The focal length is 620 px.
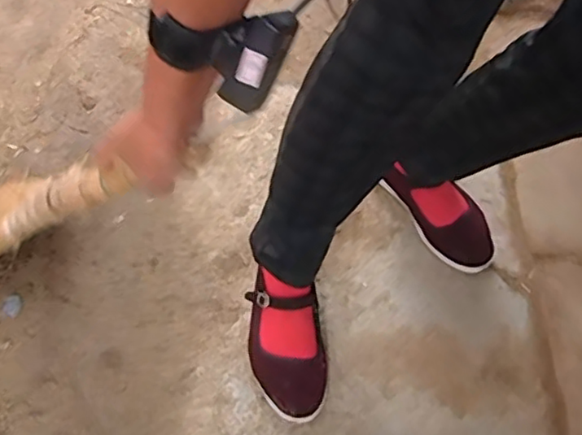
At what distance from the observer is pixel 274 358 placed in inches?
30.96

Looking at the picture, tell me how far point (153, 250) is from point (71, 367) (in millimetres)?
191

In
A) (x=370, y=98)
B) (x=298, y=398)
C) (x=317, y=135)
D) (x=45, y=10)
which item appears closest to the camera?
(x=370, y=98)

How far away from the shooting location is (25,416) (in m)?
0.76

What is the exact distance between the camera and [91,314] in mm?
821

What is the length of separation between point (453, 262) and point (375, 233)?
0.363ft

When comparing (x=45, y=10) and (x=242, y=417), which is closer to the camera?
(x=242, y=417)

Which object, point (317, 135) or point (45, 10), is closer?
point (317, 135)

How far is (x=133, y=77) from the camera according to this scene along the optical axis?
100.2 centimetres

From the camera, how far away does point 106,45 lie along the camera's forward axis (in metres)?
1.04

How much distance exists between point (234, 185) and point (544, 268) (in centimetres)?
44.5

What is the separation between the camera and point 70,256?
2.813 ft

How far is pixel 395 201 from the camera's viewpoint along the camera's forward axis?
93.7 centimetres

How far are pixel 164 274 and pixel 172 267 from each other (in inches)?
0.61

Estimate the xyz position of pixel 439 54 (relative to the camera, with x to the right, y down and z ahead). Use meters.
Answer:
(0.110, -0.124, 0.477)

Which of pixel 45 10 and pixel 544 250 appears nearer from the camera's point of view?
pixel 544 250

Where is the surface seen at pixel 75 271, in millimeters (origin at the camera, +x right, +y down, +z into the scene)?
(-305, 76, 847)

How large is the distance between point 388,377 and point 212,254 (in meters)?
0.28

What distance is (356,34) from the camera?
1.660 ft

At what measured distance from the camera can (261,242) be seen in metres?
0.75

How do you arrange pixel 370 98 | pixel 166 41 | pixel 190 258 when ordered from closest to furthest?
pixel 166 41 < pixel 370 98 < pixel 190 258

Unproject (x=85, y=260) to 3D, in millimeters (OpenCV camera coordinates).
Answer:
(-293, 62, 855)

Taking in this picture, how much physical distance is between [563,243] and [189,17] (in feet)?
2.38
